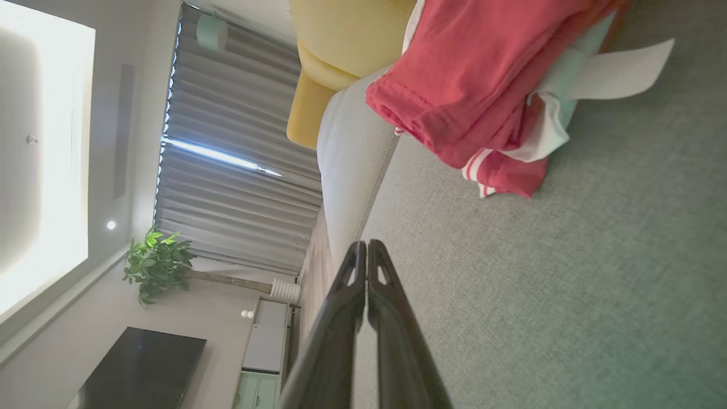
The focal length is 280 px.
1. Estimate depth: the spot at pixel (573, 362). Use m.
0.114 m
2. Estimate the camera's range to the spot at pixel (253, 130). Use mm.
3380 mm
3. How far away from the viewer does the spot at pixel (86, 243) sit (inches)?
110.2 in
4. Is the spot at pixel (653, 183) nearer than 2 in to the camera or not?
Nope
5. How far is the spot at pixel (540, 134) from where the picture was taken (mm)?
133 mm
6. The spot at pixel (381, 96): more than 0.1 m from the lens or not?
Yep
